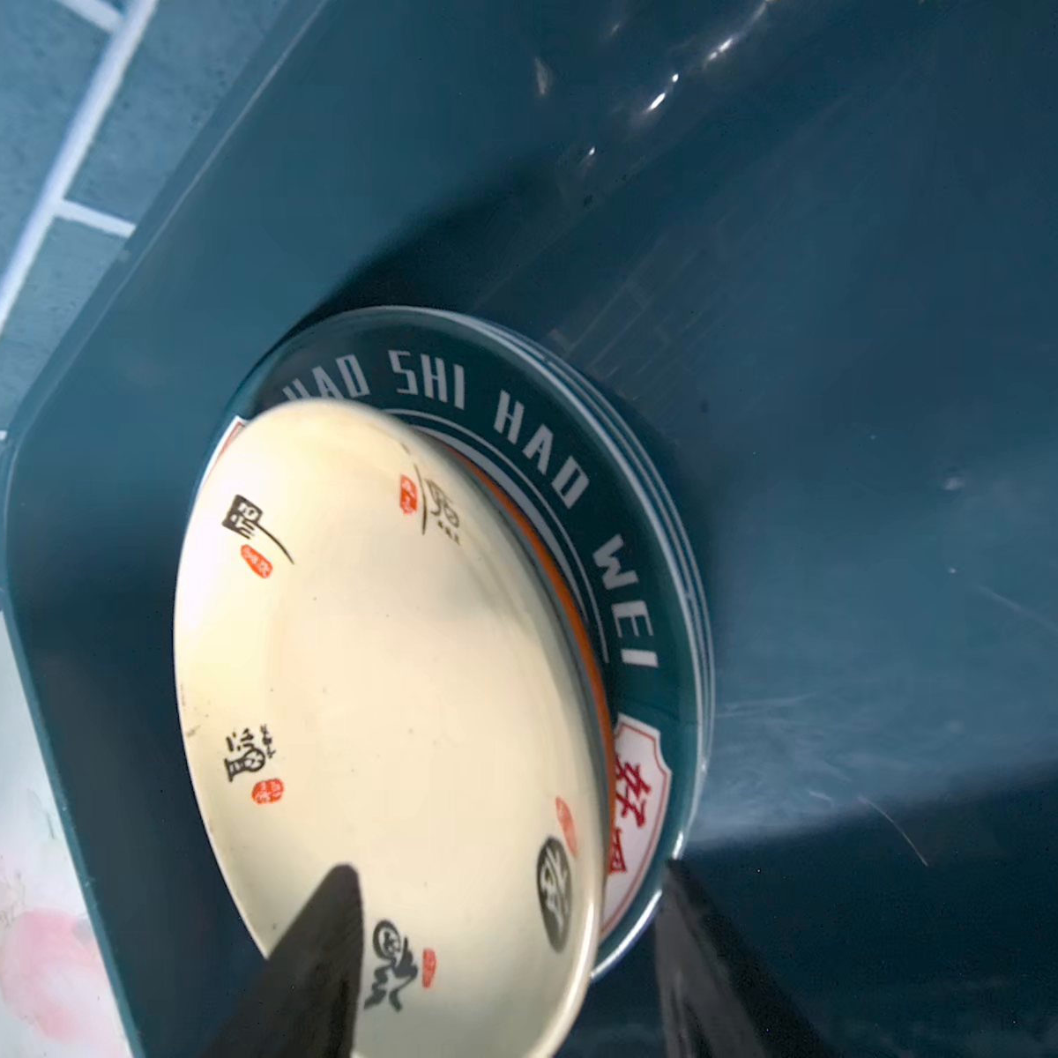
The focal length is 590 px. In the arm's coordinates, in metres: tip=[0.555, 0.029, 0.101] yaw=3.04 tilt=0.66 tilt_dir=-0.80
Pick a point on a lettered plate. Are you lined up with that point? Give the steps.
Lettered plate: pixel (610, 540)
Where the gripper would land if lowered straight down: (555, 814)
Gap right in the picture ≈ 0.002 m
Gap up in the picture ≈ 0.049 m
Picture right, in the arm's axes = (cos(yaw), sin(yaw)) = (cos(3.04), sin(3.04)) = (-0.995, 0.101)
Picture up, in the arm's axes = (-sin(yaw), cos(yaw)) = (-0.101, -0.995)
Move = gap right · picture right + gap up · picture up = 0.002 · (-0.995, 0.101) + 0.049 · (-0.101, -0.995) = (-0.007, -0.049) m
New position = tip + move = (0.555, 0.029) + (-0.007, -0.049) = (0.548, -0.020) m
Distance to move = √((-0.007)² + (-0.049)²) = 0.049 m
Lined up (within 0.02 m)? 0.049 ≥ 0.02, so no
